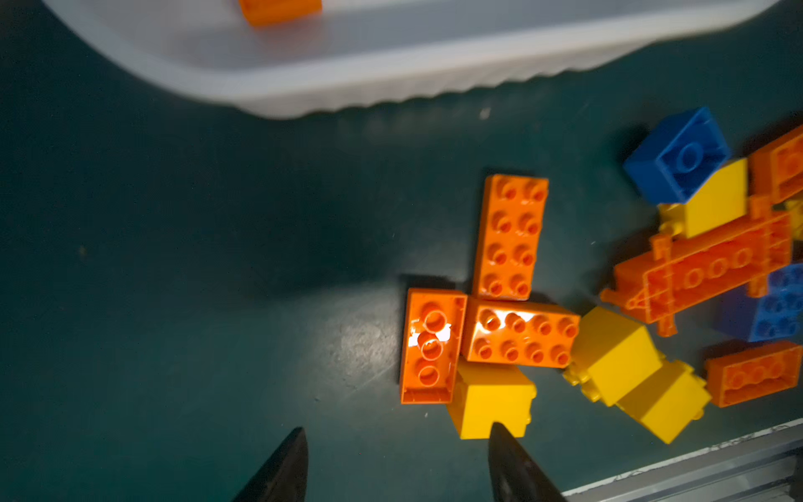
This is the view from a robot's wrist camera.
### If y coordinates were measured upward from the bottom edge of the photo, which of the small yellow square plastic brick at (x=494, y=393) or the orange brick at (x=514, y=201) would have the smaller y?
The small yellow square plastic brick.

### Scrolling through this picture from its lower end, which of the orange brick at (x=514, y=201) or the small yellow square plastic brick at (x=494, y=393) do you come across first?
The small yellow square plastic brick.

### If the camera were rotated 180 degrees about its viewing axis, would the small yellow square plastic brick at (x=494, y=393) appear to the left of the gripper?
Yes.

### During a right-to-left gripper sweep in the camera's view, is the orange brick at (x=514, y=201) reached before or after the gripper's present spot?
Before.

